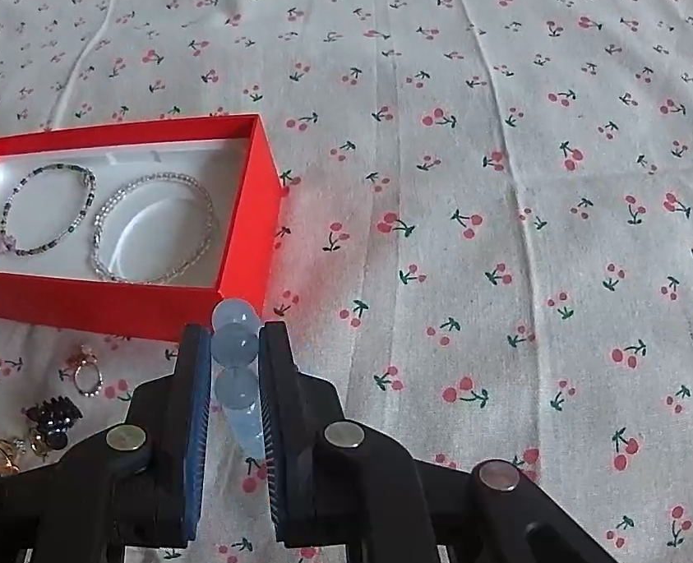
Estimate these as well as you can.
Prompt: Depth comparison between pixel 334,432 and the black clip seen at 55,416: which is farther?
Response: The black clip seen at 55,416.

Prompt: What's the z-distance of the red box seen at 244,206 from the camera?
Response: 203 mm.

Prompt: distance the red box seen at 244,206 and pixel 212,66
Response: 155 mm.

Prompt: Give me the depth of pixel 395,342.
Response: 218 mm.

Prompt: Please tell me the depth of pixel 483,482 as seen from the camera.
Response: 71 mm.

Prompt: Estimate depth: pixel 49,336.
Response: 239 mm.

Prompt: I'd like to know which is nearer the camera: pixel 212,66 or pixel 188,297.
Response: Pixel 188,297.

Prompt: Is pixel 316,14 more than 200 mm from where the picture was taken?
Response: Yep.

